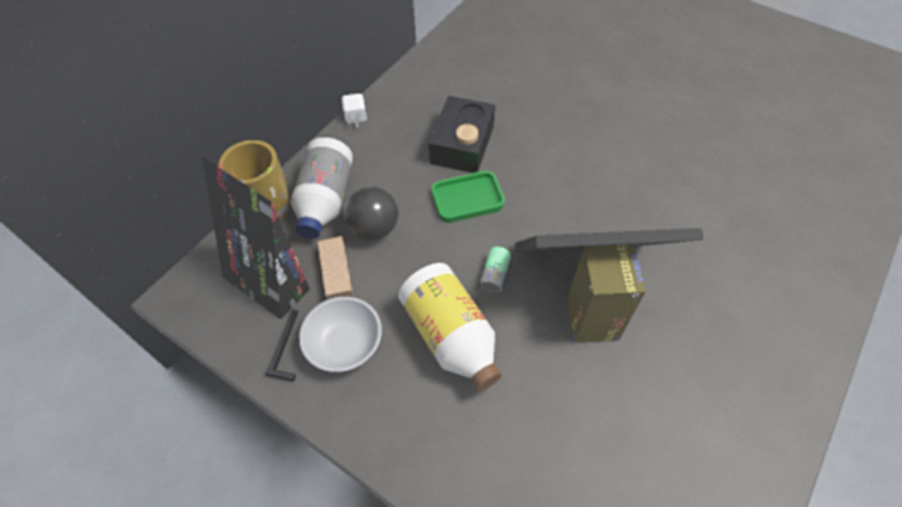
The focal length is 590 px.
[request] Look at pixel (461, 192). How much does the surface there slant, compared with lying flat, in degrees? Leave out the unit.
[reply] 0
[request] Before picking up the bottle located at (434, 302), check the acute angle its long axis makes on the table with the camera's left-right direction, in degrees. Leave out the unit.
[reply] 59
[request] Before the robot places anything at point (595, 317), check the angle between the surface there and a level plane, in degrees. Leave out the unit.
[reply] 90
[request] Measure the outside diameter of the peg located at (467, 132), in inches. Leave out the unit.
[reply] 1.1
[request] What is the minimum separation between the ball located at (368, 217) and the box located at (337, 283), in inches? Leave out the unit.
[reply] 0.5
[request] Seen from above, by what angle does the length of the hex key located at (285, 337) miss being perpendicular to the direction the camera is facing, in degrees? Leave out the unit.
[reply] 78
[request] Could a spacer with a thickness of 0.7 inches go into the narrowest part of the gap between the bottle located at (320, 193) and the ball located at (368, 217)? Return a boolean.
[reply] False
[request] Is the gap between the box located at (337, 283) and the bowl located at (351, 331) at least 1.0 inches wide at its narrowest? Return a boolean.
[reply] False
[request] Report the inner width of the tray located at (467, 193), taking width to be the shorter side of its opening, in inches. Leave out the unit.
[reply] 2.2
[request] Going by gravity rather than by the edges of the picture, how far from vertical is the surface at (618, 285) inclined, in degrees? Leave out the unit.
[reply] 88
